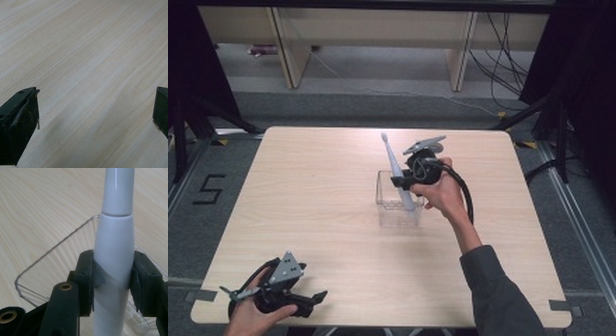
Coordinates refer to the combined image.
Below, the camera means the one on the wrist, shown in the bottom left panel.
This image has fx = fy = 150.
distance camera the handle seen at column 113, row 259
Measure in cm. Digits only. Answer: 8.4
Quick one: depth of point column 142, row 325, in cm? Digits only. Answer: 18.5
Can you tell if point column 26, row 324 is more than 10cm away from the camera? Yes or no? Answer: No.
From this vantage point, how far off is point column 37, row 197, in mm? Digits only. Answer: 325
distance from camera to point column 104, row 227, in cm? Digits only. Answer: 8.1
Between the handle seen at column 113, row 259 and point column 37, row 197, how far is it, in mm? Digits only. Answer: 291
